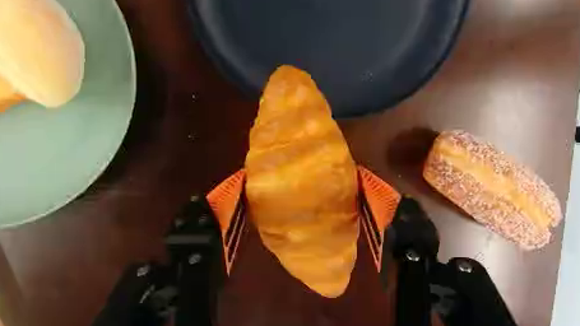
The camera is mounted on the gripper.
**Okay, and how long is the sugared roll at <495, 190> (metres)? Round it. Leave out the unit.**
0.13

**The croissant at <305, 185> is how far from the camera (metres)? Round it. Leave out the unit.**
0.16

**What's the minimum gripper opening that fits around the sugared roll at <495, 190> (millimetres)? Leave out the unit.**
59

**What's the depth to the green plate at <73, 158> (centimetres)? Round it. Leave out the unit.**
27

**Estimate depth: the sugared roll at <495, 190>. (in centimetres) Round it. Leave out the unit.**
25

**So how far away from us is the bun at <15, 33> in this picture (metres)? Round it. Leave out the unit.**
0.21

